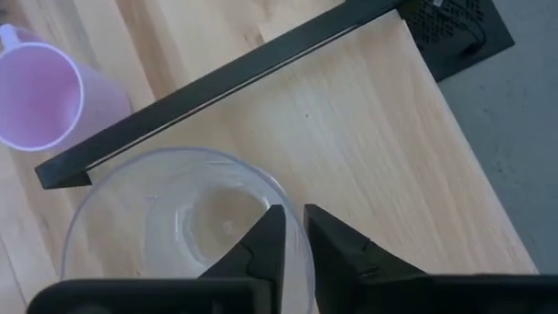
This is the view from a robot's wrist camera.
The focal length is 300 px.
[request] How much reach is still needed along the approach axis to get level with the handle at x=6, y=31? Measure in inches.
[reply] 6.9
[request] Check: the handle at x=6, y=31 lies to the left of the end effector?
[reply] Yes
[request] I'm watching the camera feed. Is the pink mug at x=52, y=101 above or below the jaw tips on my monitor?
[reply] Above
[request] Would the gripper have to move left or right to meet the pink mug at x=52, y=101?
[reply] left
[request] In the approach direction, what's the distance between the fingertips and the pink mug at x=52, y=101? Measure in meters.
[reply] 0.202
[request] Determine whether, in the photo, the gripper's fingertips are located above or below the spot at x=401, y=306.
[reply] Above
